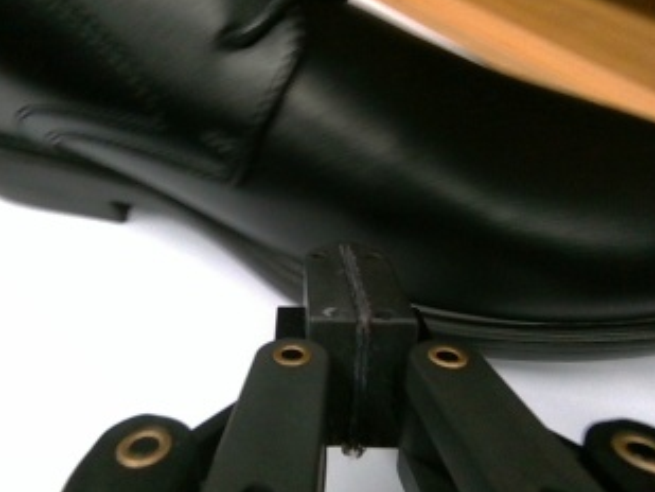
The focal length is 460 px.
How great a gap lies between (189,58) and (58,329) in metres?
0.112

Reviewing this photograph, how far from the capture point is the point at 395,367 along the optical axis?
7.9 centimetres

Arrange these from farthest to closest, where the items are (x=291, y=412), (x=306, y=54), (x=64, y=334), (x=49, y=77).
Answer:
(x=64, y=334), (x=49, y=77), (x=306, y=54), (x=291, y=412)

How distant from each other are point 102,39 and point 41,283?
0.332ft

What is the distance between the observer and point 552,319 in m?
0.115

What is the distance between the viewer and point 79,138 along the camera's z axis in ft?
0.422

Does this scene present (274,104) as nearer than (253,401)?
No

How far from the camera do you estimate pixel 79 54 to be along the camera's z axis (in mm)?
122

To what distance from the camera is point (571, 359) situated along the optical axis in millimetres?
130

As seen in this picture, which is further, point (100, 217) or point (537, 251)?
point (100, 217)

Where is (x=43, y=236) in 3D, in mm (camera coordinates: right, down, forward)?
(-118, -4, 182)

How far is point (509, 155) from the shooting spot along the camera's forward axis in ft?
0.426

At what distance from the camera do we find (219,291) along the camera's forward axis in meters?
0.164

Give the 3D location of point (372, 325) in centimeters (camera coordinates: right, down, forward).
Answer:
(0.7, 1.3, 7.6)

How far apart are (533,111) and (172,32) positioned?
0.340 ft

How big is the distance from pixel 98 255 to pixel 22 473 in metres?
0.078

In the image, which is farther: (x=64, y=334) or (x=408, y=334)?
(x=64, y=334)

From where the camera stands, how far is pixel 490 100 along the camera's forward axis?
0.138 m

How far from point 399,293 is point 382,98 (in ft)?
0.151

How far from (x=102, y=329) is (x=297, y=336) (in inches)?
4.08

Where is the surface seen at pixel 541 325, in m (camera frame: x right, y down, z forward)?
(0.052, 0.020, 0.117)

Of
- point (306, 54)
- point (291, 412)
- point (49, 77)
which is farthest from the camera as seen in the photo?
point (49, 77)

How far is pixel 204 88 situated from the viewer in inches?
4.26
